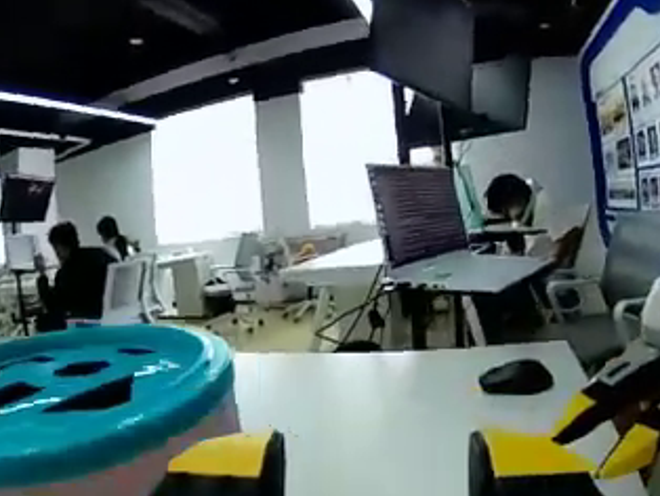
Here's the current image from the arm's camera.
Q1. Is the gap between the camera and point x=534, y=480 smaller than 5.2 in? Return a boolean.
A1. True

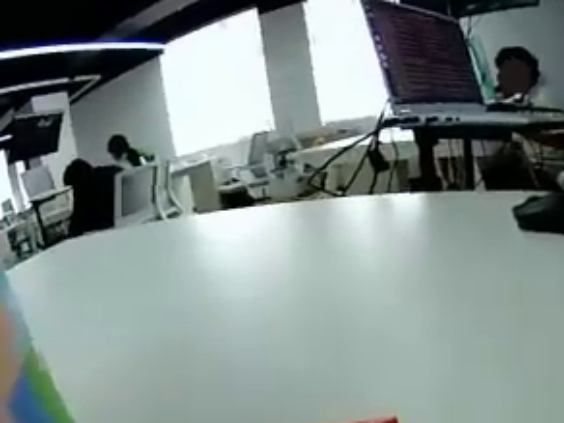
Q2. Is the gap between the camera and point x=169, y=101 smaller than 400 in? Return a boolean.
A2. True

